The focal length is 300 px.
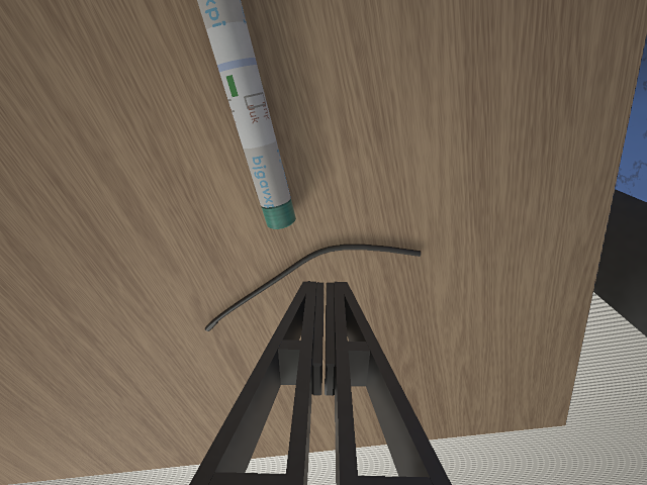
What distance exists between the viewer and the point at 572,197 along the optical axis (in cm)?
16.6

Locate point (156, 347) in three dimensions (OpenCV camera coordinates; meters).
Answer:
(-0.132, 0.082, 0.237)

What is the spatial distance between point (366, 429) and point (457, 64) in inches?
11.70

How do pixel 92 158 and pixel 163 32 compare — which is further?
pixel 92 158

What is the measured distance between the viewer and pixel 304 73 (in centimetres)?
14.1

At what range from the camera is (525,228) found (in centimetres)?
17.7

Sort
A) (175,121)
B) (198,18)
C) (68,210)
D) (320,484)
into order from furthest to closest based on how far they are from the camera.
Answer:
1. (320,484)
2. (68,210)
3. (175,121)
4. (198,18)

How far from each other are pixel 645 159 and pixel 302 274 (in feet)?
2.126

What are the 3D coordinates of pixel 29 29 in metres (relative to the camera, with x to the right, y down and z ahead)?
(-0.133, -0.096, 0.136)

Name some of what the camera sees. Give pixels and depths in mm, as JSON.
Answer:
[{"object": "marker", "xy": [249, 106], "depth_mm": 134}]

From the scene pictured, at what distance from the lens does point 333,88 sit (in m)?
0.144

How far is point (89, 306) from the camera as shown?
0.716 ft

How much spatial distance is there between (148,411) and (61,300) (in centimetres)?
13.5

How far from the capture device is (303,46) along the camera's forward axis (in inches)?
5.36

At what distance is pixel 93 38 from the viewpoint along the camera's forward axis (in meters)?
0.137

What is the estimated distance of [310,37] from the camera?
13.4 centimetres

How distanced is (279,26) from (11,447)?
18.97 inches

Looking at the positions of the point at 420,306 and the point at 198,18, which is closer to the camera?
the point at 198,18
